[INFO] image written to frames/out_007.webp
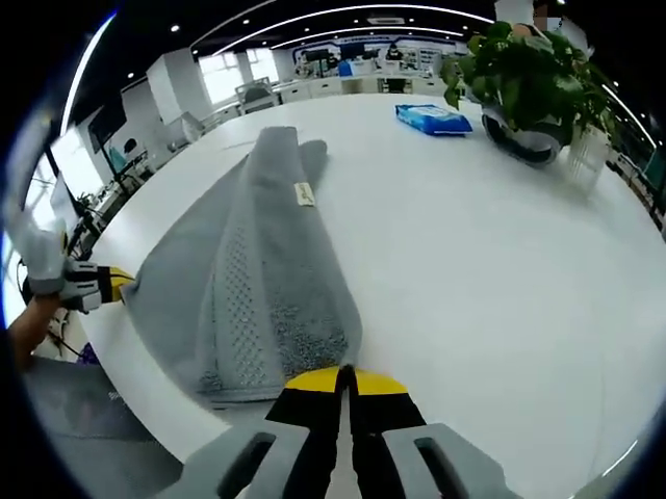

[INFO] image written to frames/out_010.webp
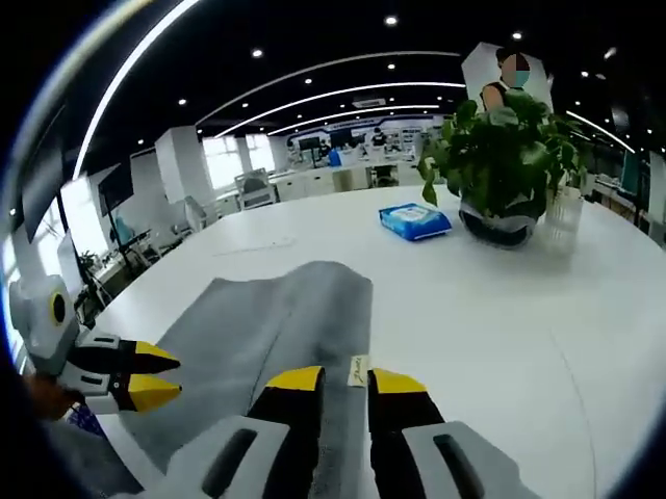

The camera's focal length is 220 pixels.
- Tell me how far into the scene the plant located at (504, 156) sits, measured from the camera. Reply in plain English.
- The distance between the lens and the plant located at (504, 156) is 24.9 cm.
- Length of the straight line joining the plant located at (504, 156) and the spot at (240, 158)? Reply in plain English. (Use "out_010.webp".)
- A string stretched from the plant located at (504, 156) to the spot at (240, 158) would measure 661.7 cm.
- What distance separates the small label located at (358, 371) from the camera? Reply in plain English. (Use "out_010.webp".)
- The distance between the camera and the small label located at (358, 371) comes out to 20.3 cm.
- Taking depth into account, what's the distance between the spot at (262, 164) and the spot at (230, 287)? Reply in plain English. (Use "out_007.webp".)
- The spot at (262, 164) and the spot at (230, 287) are 15.0 cm apart.
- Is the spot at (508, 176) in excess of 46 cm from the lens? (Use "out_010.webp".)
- Nope
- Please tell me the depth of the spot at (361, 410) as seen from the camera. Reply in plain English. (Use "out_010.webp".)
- The distance between the camera and the spot at (361, 410) comes out to 16.3 cm.
